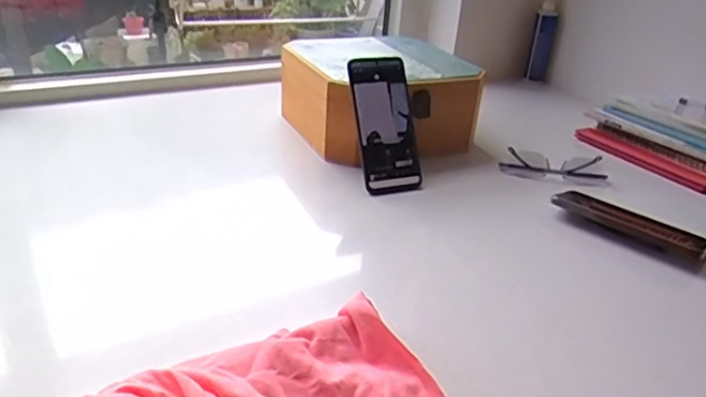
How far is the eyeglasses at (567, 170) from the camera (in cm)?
80.3
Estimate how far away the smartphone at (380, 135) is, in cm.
72.3
